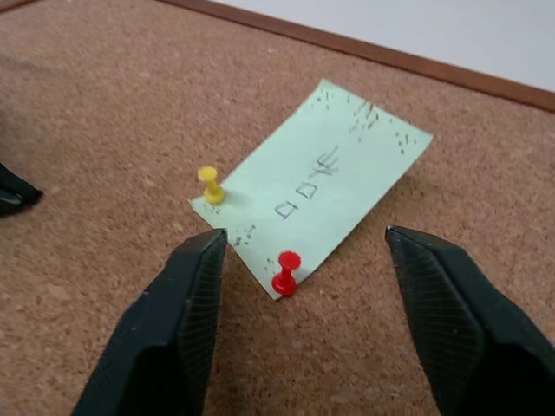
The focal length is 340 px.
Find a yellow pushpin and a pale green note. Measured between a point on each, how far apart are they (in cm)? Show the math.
Yellow pushpin: at (211, 185), depth ≈ 11.9 cm
Pale green note: at (316, 188), depth ≈ 12.5 cm
Gap in the image plane ≈ 3.8 cm
Depth gap = 12.5 - 11.9 = 0.6 cm
Distance = √(gap in the image plane² + depth gap²) = √(3.8² + 0.6²) = 3.8 cm
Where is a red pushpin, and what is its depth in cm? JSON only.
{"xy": [285, 272], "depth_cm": 9.9}
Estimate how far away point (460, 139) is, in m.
0.152
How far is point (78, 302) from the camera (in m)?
0.101
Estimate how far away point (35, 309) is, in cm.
10.0
